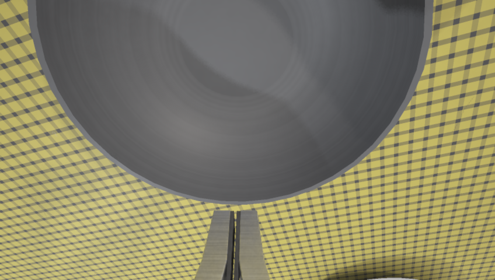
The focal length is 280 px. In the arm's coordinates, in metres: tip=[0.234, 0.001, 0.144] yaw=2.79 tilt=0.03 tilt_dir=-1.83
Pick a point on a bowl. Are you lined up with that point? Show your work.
Bowl: pixel (233, 86)
Where the gripper would land: (241, 109)
Error right in the picture ≈ -0.005 m
Error up in the picture ≈ 0.015 m
Picture right, in the arm's axes = (cos(yaw), sin(yaw)) = (cos(2.79), sin(2.79)) = (-0.939, 0.344)
Picture up, in the arm's axes = (-sin(yaw), cos(yaw)) = (-0.344, -0.939)
Move = error right × picture right + error up × picture up = -0.005 × (-0.939, 0.344) + 0.015 × (-0.344, -0.939) = (0.000, -0.016) m
Target = tip + move = (0.234, 0.001) + (0.000, -0.016) = (0.234, -0.015) m
Distance to move = √(0.000² + (-0.016)²) = 0.016 m
Lined up (within 0.02 m)? 0.016 < 0.02, so yes
